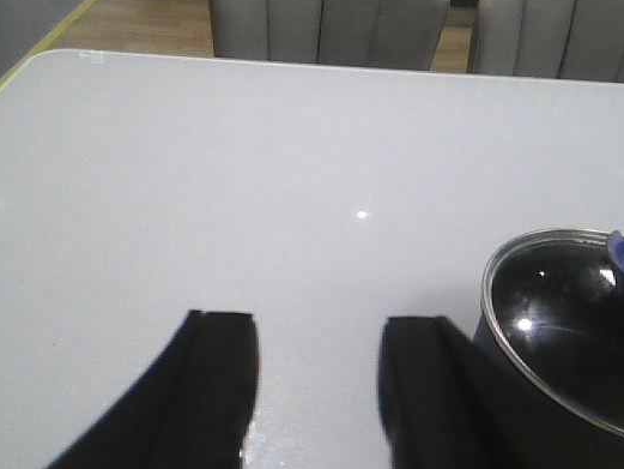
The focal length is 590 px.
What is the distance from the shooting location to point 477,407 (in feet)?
0.282

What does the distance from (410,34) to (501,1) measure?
0.584 ft

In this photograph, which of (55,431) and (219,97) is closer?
(55,431)

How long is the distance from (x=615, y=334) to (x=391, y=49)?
0.972 meters

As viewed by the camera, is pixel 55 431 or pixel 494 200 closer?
pixel 55 431

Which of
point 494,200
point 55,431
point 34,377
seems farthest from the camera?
point 494,200

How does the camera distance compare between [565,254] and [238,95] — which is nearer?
[565,254]

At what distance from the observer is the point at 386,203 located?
1.899 feet

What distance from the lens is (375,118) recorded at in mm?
717

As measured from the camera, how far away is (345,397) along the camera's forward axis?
15.66 inches

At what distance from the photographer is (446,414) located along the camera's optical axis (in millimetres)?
87

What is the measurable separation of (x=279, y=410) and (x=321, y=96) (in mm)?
471

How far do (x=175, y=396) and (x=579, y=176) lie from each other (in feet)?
2.109

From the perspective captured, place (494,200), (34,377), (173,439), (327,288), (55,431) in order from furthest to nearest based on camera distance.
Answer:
(494,200)
(327,288)
(34,377)
(55,431)
(173,439)

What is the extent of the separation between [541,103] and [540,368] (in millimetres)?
552

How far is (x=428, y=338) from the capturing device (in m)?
0.102

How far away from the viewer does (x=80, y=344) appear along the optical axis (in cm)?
42.0

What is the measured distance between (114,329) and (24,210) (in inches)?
6.89

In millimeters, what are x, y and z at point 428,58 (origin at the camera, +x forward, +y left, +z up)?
(1166, -233, 353)

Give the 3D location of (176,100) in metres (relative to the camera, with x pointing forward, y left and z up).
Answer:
(0.719, 0.166, 0.164)

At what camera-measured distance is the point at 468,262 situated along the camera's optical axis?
515mm

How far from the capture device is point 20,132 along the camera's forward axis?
25.00 inches

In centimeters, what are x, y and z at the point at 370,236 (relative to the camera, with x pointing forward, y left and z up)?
(53.4, -5.4, -0.2)
